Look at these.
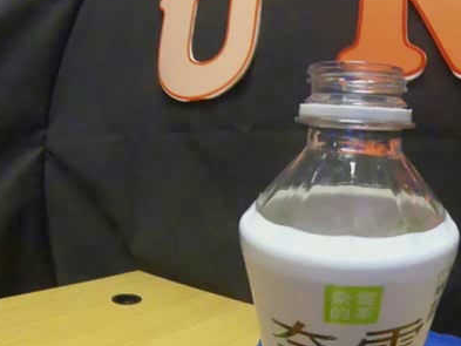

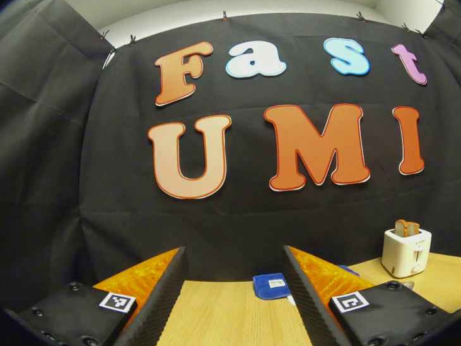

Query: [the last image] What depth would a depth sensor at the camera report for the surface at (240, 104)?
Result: Approx. 674 mm
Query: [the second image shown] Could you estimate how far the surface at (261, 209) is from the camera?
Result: Approx. 645 mm
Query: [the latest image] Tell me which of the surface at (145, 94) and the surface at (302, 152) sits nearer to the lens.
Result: The surface at (302, 152)
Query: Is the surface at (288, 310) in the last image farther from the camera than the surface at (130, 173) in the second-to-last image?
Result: No
